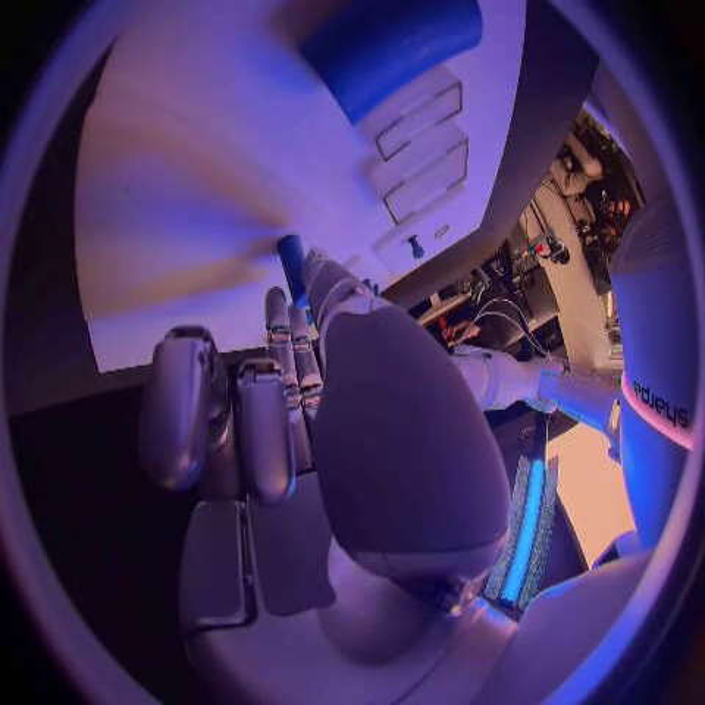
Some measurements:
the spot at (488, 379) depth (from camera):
0.364 meters
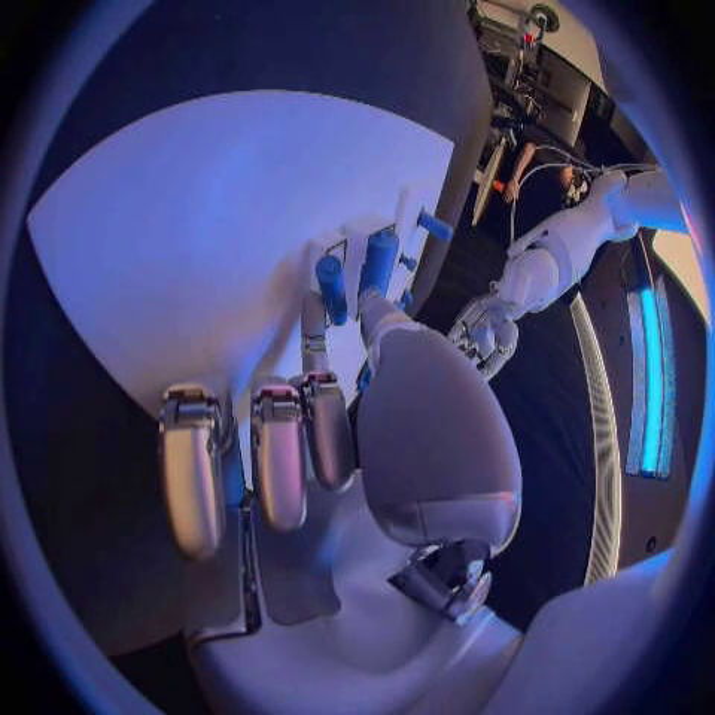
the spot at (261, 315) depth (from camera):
0.107 meters
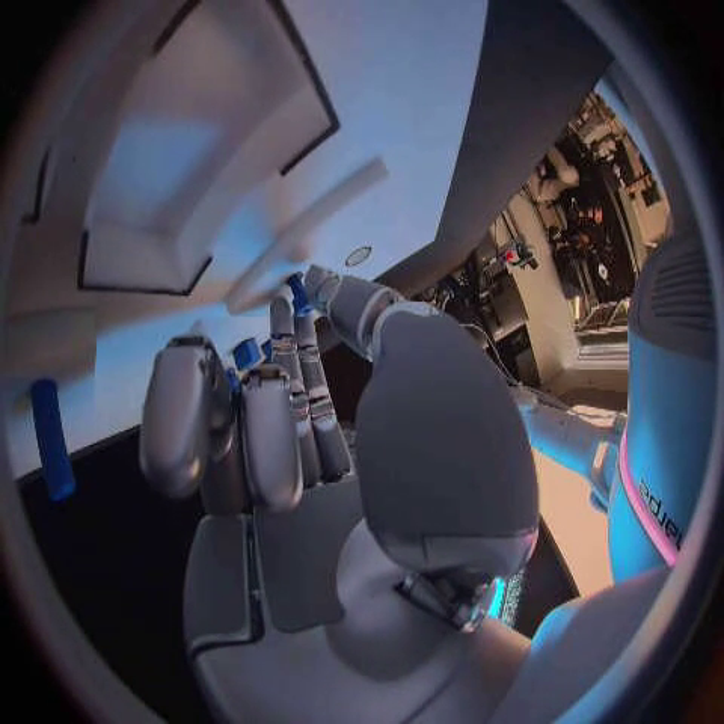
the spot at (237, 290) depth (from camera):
0.104 meters
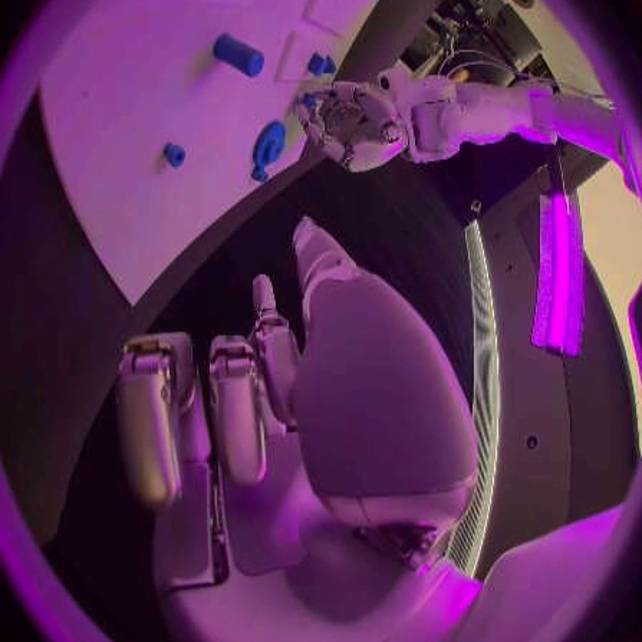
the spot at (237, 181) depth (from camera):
0.233 meters
